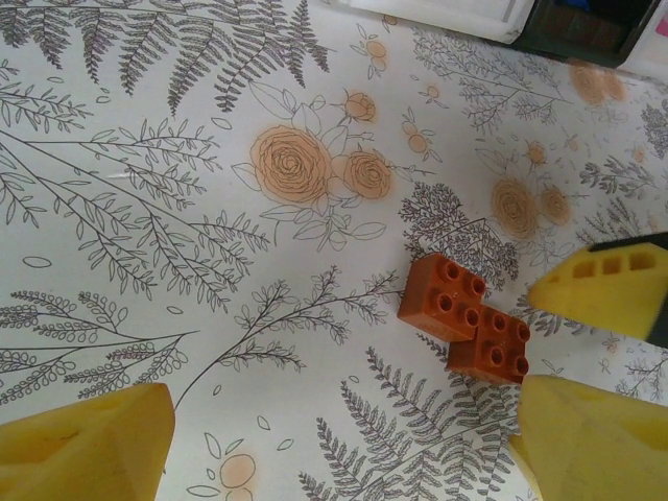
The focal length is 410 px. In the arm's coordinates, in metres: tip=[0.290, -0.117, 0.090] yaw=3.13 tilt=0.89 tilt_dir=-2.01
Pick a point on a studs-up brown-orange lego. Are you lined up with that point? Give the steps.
Studs-up brown-orange lego: at (444, 294)
Spot straight below the gripper: (256, 398)
Error right in the picture ≈ 0.076 m
Error up in the picture ≈ 0.042 m
Picture right, in the arm's axes = (cos(yaw), sin(yaw)) = (cos(3.13), sin(3.13)) = (-1.000, 0.012)
Picture up, in the arm's axes = (-sin(yaw), cos(yaw)) = (-0.012, -1.000)
Move = error right · picture right + error up · picture up = 0.076 · (-1.000, 0.012) + 0.042 · (-0.012, -1.000) = (-0.077, -0.041) m
Target = tip + move = (0.290, -0.117) + (-0.077, -0.041) = (0.213, -0.158) m
Distance to move = √((-0.077)² + (-0.041)²) = 0.087 m
Lined up (within 0.02 m)? 0.087 ≥ 0.02, so no
